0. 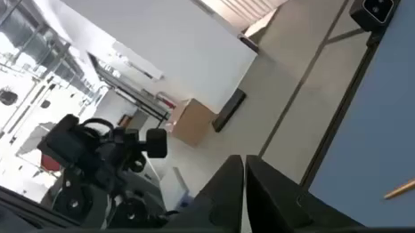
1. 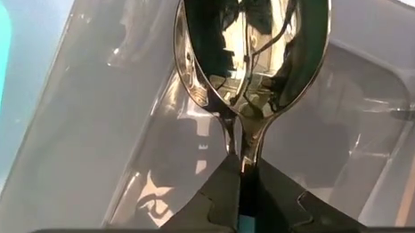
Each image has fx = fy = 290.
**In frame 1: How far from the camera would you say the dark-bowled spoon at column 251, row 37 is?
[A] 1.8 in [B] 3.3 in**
[B]

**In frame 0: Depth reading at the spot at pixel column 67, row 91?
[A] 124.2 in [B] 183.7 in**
[A]

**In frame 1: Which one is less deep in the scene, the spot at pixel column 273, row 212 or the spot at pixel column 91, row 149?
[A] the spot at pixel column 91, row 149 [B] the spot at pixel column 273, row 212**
[B]

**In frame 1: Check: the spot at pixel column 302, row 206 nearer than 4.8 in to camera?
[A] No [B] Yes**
[B]

